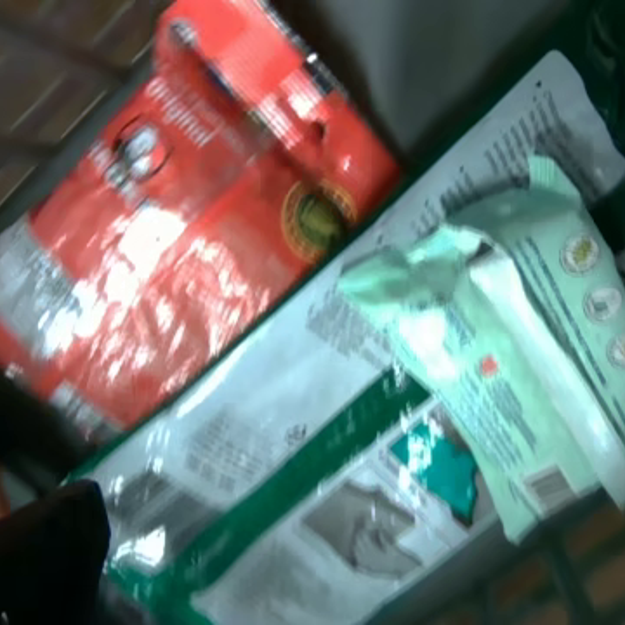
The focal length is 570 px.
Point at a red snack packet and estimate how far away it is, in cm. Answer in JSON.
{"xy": [188, 223], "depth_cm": 17.5}
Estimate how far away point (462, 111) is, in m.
0.195
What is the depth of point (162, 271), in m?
0.179
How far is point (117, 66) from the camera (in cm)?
17.1
